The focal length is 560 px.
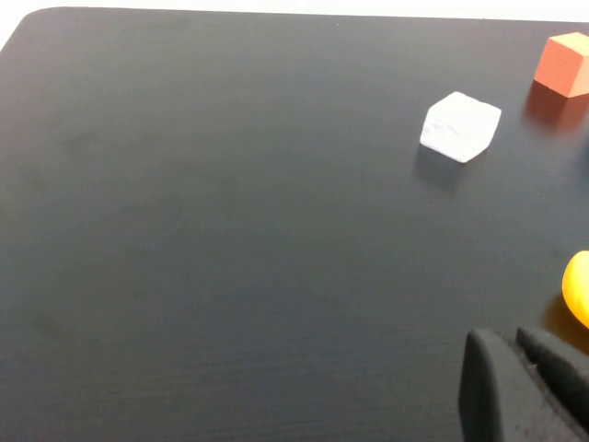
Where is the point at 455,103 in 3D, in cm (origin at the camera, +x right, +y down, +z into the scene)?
(10.5, -8.2, 37.5)

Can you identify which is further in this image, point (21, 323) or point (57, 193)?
point (57, 193)

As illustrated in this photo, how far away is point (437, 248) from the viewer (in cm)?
30.2

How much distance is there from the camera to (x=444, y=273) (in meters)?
0.29

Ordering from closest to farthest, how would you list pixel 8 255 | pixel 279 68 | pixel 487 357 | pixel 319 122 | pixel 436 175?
pixel 487 357 → pixel 8 255 → pixel 436 175 → pixel 319 122 → pixel 279 68

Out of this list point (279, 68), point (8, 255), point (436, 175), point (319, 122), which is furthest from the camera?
point (279, 68)

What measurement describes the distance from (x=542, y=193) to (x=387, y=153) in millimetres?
99

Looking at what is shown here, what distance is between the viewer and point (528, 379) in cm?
9.1

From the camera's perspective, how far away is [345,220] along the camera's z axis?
31.5 centimetres

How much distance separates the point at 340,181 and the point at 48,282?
0.568ft

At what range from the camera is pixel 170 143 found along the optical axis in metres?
0.37

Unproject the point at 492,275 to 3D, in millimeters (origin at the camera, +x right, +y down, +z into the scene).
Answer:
(100, 25, 288)

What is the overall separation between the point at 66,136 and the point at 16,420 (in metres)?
0.21

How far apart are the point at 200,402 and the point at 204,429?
12 millimetres

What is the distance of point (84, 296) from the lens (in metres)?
0.26

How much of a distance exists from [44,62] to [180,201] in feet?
0.72

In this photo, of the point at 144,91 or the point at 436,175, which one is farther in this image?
the point at 144,91

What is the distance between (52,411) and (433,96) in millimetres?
354

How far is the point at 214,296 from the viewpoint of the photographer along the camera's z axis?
0.26m

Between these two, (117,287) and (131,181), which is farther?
(131,181)

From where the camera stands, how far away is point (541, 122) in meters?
0.43

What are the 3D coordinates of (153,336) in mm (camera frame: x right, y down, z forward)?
(-62, 48, 243)

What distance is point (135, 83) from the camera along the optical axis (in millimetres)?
429
